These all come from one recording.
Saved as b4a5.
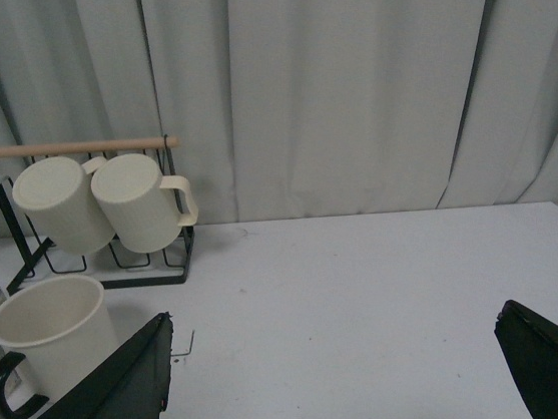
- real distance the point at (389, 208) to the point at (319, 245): 15.3 cm
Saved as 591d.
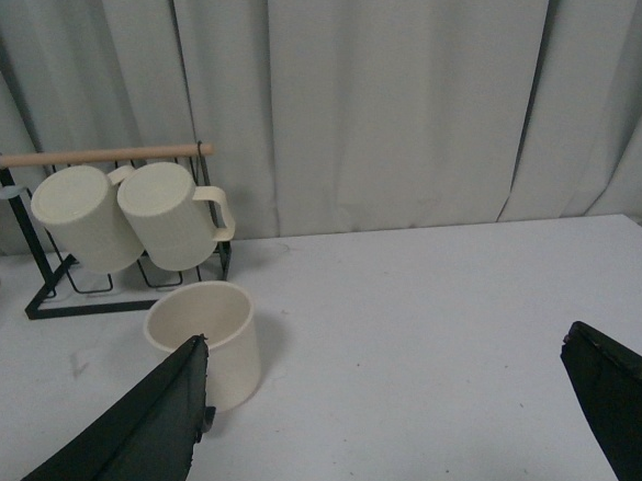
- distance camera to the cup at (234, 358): 35.7 cm
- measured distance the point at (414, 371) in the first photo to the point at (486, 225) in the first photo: 34.6 cm
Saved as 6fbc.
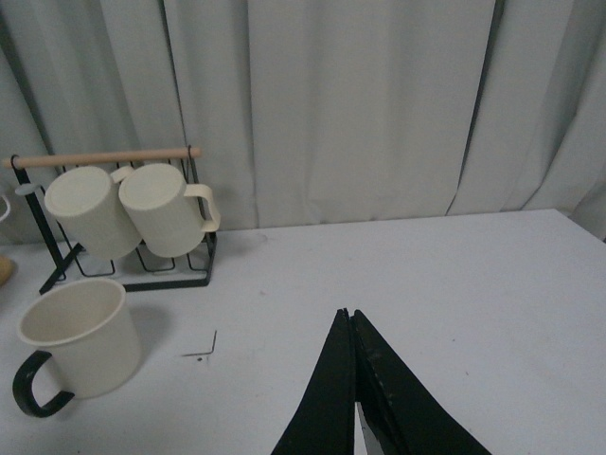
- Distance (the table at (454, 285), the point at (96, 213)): 46.5 cm
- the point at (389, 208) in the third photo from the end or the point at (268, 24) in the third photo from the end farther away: the point at (389, 208) in the third photo from the end
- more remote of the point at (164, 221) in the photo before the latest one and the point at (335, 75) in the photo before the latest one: the point at (335, 75) in the photo before the latest one
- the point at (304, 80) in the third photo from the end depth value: 52.8 cm
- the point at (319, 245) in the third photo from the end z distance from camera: 60.1 cm
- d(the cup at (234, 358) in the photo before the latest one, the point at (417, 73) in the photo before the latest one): 38.7 cm
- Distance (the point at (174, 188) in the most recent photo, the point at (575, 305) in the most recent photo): 52.2 cm
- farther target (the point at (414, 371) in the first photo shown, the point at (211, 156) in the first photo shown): the point at (211, 156) in the first photo shown
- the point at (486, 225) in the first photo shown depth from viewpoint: 63.7 cm
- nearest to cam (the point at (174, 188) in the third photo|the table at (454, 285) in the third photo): the point at (174, 188) in the third photo
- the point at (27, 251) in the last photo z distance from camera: 61.7 cm
